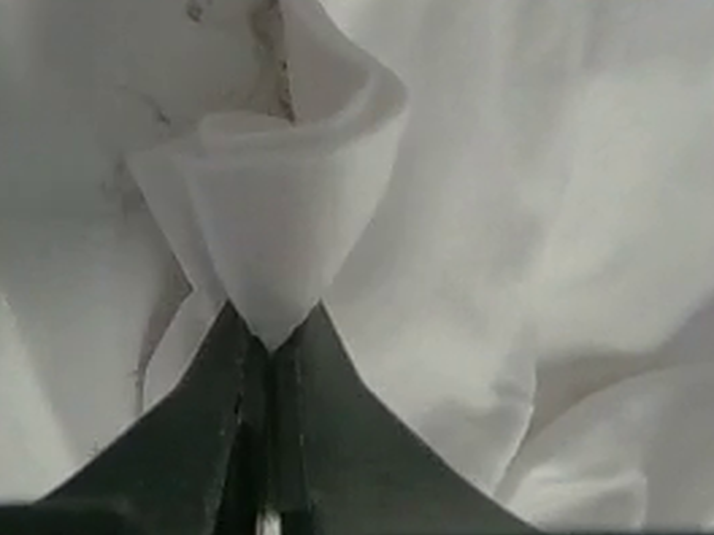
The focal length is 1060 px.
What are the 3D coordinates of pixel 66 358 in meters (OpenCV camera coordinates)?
(-0.043, 0.013, 0.153)

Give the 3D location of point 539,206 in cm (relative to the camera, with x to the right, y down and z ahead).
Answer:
(3.3, -1.1, 19.4)

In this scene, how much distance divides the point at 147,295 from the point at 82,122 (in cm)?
3.6

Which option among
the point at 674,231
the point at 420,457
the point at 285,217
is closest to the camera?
the point at 420,457

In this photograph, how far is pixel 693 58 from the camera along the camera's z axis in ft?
0.676

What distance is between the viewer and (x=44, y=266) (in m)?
0.139

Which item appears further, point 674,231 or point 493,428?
point 674,231

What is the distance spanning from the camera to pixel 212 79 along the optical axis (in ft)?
0.463

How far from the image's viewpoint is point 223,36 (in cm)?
13.9

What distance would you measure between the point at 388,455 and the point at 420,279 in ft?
0.307

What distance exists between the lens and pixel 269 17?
142 mm

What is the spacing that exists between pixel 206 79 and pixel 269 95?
0.013m

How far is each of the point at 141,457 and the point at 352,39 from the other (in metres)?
0.079

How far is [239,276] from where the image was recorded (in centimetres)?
13.1

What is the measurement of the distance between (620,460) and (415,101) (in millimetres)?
119

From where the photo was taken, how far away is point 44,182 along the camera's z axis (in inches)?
5.15

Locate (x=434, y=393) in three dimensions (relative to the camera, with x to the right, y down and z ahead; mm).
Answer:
(14, 23, 197)

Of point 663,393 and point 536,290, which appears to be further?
point 663,393

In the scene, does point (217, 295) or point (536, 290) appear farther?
point (536, 290)

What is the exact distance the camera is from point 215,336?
0.397ft

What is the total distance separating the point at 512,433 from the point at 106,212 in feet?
0.356

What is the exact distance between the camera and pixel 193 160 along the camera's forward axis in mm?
132

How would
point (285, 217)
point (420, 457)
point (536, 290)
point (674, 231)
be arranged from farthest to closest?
1. point (674, 231)
2. point (536, 290)
3. point (285, 217)
4. point (420, 457)
